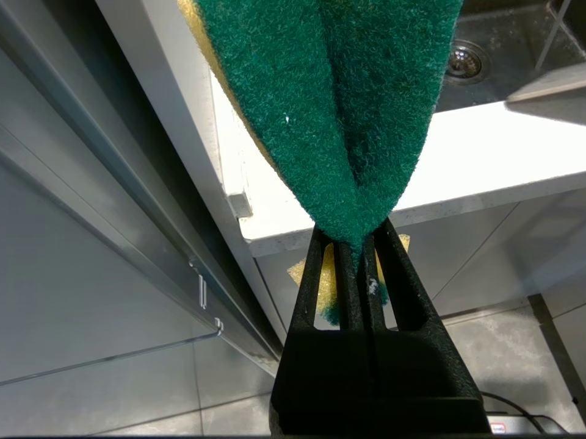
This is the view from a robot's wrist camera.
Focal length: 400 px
which farther point (483, 58) vs point (267, 254) = point (483, 58)
dist point (267, 254) to point (494, 202) = 22.4 cm
further back: point (476, 35) or point (530, 124) = point (476, 35)
